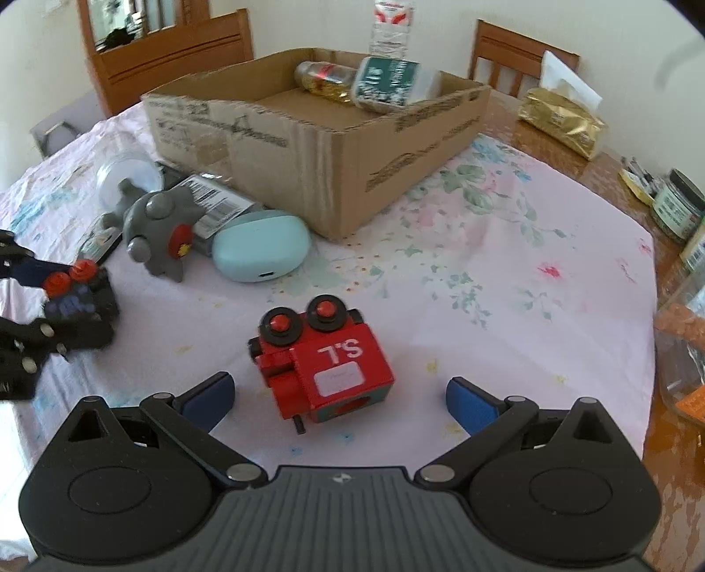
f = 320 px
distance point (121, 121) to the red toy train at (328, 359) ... 0.52 metres
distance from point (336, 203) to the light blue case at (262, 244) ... 0.05 metres
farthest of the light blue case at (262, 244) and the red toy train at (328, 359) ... the light blue case
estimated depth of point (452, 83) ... 0.28 metres
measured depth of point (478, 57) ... 0.85 metres
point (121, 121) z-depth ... 0.37 metres
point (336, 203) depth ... 0.17 metres
